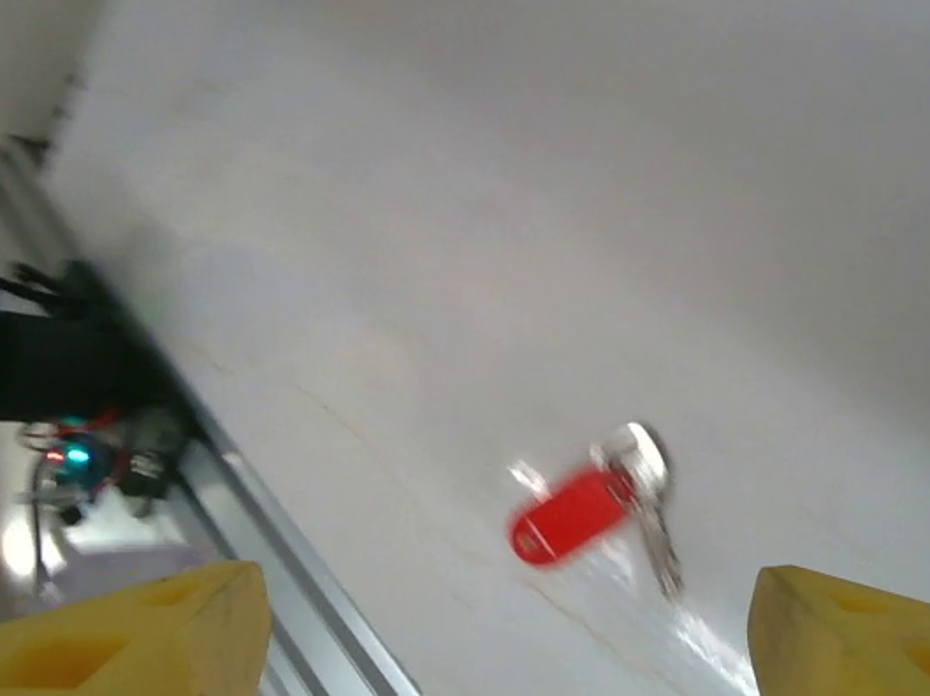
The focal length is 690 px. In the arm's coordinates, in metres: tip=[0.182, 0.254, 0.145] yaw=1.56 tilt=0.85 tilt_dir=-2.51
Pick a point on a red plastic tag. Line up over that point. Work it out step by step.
Red plastic tag: at (586, 507)
Going straight down, the gripper lands at: (760, 534)
Gap right in the picture ≈ -0.055 m
Gap up in the picture ≈ 0.006 m
Picture right, in the arm's axes = (cos(yaw), sin(yaw)) = (cos(1.56), sin(1.56)) = (0.011, 1.000)
Picture up, in the arm's axes = (-sin(yaw), cos(yaw)) = (-1.000, 0.011)
Move = gap right × picture right + gap up × picture up = -0.055 × (0.011, 1.000) + 0.006 × (-1.000, 0.011) = (-0.007, -0.055) m
Target = tip + move = (0.182, 0.254) + (-0.007, -0.055) = (0.175, 0.199) m
Length of the move = √((-0.007)² + (-0.055)²) = 0.055 m
Lined up already (within 0.02 m)? 0.055 ≥ 0.02, so no
